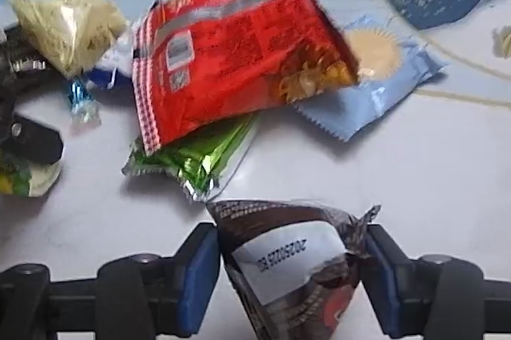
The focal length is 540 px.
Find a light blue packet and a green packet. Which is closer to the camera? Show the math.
Light blue packet: at (395, 66), depth ≈ 27.3 cm
Green packet: at (204, 159), depth ≈ 23.8 cm
Depths: 23.8 < 27.3
Closer to the camera: green packet
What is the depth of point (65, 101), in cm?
30.2
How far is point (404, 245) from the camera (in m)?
0.222
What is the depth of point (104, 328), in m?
0.069
